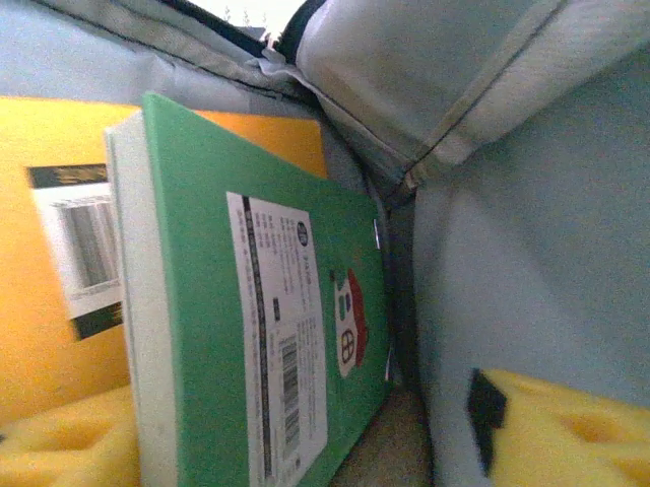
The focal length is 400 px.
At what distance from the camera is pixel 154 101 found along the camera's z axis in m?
0.071

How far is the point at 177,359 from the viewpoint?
0.070 meters

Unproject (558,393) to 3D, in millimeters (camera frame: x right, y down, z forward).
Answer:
(44, 29, 75)

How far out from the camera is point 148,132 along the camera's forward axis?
0.070 meters

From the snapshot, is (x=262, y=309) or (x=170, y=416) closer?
(x=170, y=416)

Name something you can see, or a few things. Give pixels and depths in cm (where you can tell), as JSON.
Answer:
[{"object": "orange-yellow book", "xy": [51, 304]}, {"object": "green book", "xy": [244, 335], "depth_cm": 9.0}]

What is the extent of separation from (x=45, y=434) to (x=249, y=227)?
0.182 feet

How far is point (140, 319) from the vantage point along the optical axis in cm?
7.4

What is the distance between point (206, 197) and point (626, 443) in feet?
0.281

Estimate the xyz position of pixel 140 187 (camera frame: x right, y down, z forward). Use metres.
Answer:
(-0.035, -0.010, 0.072)

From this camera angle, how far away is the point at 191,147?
8.0 centimetres

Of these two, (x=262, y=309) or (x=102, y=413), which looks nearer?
(x=102, y=413)

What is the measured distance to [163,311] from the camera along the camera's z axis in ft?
0.233

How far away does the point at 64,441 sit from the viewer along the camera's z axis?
0.232 feet

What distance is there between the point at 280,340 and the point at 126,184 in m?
0.054

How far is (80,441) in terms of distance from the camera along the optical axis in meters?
0.072

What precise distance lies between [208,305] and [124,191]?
2.7cm
